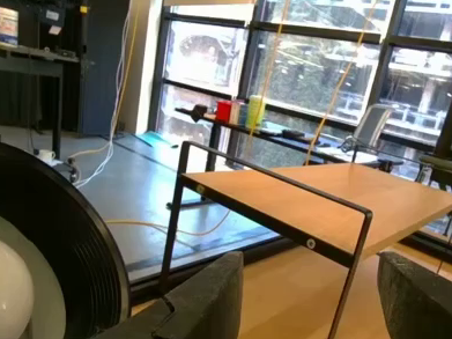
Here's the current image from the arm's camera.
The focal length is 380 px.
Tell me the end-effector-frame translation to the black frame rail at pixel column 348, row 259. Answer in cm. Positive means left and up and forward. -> -4.6, -7.3, 13.7
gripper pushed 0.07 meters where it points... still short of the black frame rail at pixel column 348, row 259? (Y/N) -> Y.
